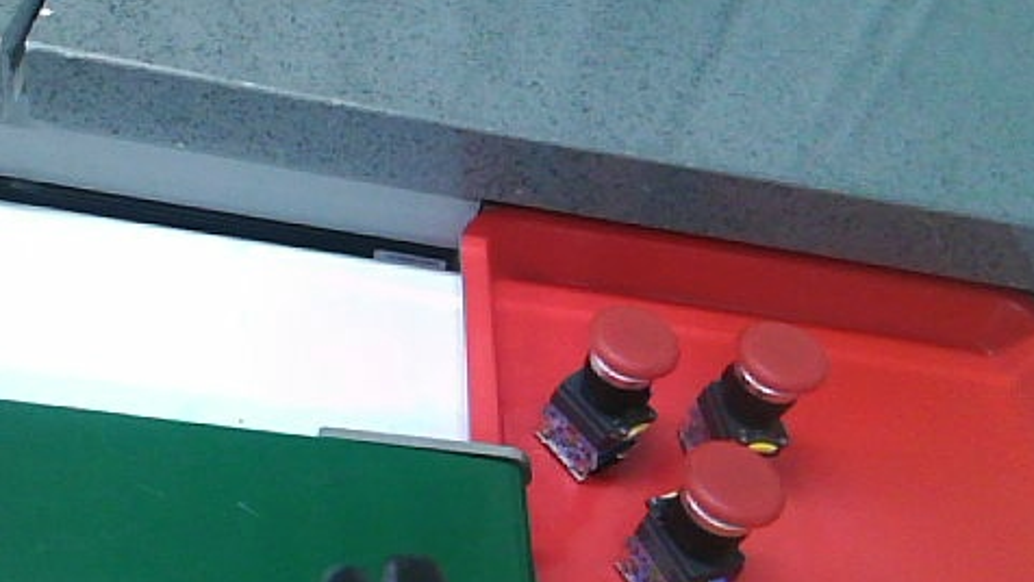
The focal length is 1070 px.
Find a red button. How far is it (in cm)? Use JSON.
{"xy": [633, 342], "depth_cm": 43.1}
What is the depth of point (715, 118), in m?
0.524
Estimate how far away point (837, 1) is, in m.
0.643
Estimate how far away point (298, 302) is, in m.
0.521
